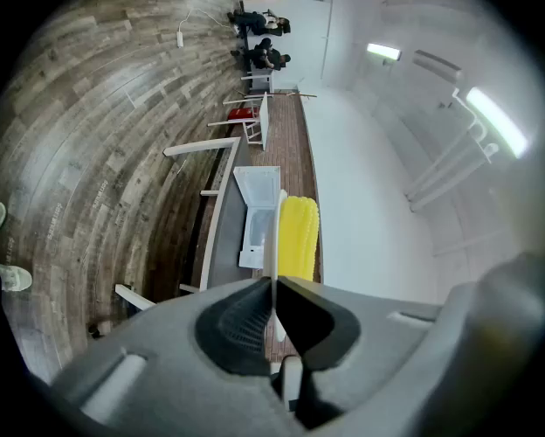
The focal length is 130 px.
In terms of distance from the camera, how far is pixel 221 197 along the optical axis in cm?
63.4

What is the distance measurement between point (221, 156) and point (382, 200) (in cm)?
232.4

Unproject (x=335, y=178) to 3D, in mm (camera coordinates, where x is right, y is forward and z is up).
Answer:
(763, 1454, 479)

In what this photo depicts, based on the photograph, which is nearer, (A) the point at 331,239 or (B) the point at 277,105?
(A) the point at 331,239

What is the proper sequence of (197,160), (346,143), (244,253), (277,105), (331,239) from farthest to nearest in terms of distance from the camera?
(277,105) → (346,143) → (197,160) → (331,239) → (244,253)

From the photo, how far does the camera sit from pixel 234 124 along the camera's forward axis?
2.137 m

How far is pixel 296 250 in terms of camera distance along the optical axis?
141mm

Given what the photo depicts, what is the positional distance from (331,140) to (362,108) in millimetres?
1955

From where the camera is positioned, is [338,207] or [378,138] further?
[378,138]

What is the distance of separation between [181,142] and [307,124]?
191.1 centimetres

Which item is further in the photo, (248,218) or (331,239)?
(331,239)

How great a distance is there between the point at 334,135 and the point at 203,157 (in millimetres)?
1973

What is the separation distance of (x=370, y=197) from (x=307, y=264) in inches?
65.98

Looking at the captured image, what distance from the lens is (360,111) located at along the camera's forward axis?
212.1 centimetres

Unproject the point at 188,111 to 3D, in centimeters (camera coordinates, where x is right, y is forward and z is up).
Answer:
(-92.5, 104.6, 116.3)

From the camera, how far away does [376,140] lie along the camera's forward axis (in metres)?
1.730

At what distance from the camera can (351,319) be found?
0.048 metres

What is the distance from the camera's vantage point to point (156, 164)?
841 millimetres

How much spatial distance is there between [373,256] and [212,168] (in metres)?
2.310

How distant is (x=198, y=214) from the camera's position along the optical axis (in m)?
1.490

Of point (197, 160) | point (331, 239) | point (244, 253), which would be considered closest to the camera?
point (244, 253)

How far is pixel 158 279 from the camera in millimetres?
886

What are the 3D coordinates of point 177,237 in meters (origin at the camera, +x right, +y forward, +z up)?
(-0.964, 1.172, -0.195)
